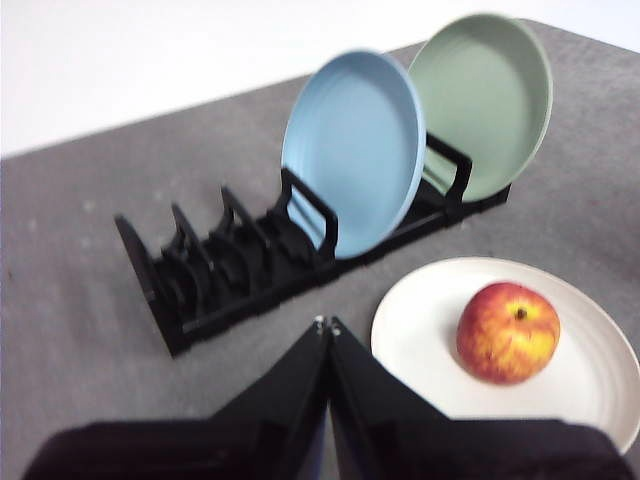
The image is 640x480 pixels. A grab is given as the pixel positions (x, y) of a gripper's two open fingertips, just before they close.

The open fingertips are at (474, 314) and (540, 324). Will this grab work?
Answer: No

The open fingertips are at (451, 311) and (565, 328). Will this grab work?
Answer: Yes

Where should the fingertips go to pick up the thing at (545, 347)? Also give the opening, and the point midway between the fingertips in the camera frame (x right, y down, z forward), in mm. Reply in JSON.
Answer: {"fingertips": [[449, 313], [568, 358]], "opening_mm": 90, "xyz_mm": [139, 73, 354]}

